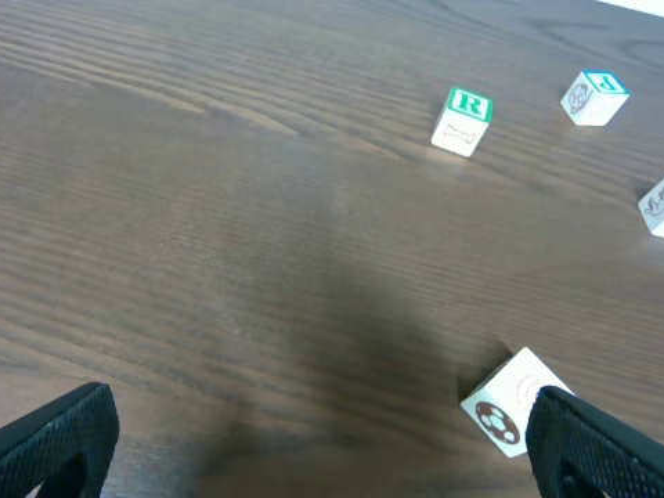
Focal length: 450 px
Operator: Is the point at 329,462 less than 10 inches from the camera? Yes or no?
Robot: Yes
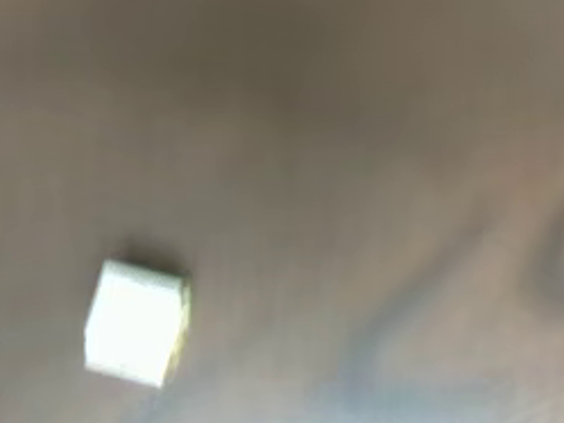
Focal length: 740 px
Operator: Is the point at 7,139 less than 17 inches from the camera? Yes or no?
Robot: Yes
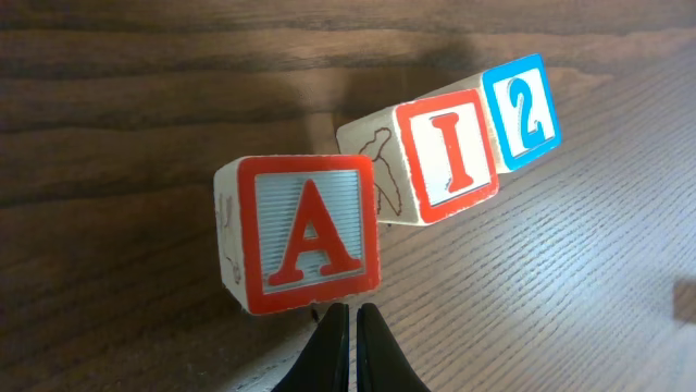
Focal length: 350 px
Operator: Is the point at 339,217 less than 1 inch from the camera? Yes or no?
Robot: No
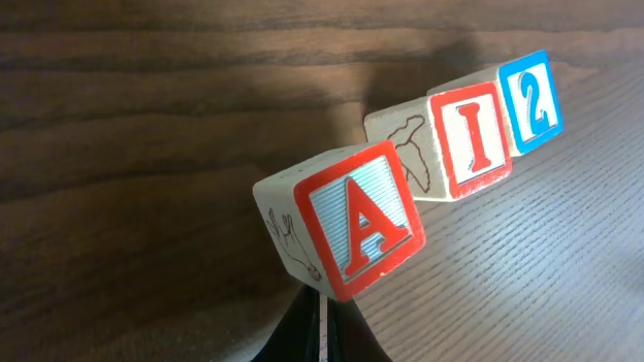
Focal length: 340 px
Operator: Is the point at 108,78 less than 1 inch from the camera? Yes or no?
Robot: No
